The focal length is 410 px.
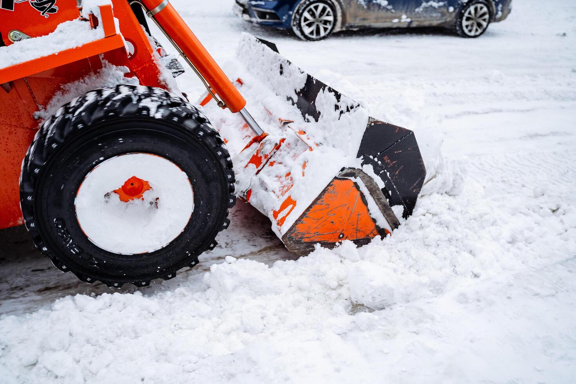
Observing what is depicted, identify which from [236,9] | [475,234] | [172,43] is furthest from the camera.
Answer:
[236,9]

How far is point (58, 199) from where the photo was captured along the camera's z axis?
184cm

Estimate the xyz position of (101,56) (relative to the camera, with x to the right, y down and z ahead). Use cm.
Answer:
(-88, -64, 192)

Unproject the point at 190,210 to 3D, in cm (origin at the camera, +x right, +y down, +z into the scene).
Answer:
(-50, 9, 207)

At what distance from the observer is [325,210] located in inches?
90.7

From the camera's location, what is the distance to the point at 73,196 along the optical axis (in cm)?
187

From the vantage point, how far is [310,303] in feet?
6.97

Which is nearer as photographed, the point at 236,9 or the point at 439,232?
the point at 439,232

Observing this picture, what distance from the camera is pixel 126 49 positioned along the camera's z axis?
190 centimetres

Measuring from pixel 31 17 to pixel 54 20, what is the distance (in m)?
0.09

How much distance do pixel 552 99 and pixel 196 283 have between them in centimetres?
501

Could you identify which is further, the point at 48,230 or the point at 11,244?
the point at 11,244

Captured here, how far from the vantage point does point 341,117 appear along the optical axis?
242cm

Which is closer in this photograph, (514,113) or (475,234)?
(475,234)

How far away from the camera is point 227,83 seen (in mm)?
2340

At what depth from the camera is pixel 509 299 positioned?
217 cm

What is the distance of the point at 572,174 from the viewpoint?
136 inches

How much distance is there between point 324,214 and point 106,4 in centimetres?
148

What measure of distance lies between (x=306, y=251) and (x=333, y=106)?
898 millimetres

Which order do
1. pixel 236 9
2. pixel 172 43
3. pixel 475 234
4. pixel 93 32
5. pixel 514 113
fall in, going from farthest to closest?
pixel 236 9 → pixel 514 113 → pixel 475 234 → pixel 172 43 → pixel 93 32

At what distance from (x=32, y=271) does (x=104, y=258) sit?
66cm

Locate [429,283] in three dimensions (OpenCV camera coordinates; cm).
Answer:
(78, 51, 225)

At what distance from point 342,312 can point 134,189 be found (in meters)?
1.23
